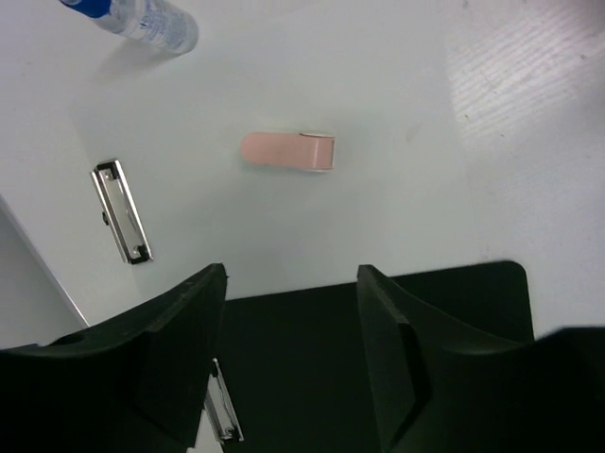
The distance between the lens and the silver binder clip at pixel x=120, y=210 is 336 millimeters.
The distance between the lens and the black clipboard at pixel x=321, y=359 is 331 millimeters.
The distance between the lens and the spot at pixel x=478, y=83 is 248 millimeters.
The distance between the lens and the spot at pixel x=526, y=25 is 233 millimeters.
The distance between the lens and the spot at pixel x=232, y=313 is 340 millimeters.
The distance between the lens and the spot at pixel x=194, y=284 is 117 millimeters.
